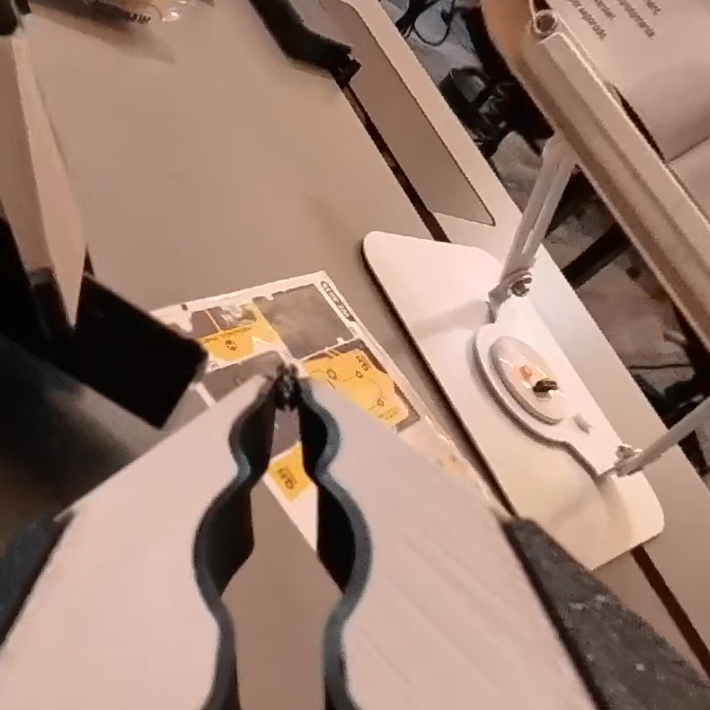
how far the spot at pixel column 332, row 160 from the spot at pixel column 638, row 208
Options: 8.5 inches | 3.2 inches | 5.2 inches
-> 8.5 inches
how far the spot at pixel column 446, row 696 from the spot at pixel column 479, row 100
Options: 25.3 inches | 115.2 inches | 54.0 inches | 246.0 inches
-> 115.2 inches
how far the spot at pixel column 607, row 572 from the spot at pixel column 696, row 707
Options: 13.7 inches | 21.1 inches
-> 13.7 inches
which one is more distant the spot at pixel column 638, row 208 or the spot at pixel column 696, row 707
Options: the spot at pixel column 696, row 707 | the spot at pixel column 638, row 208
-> the spot at pixel column 638, row 208
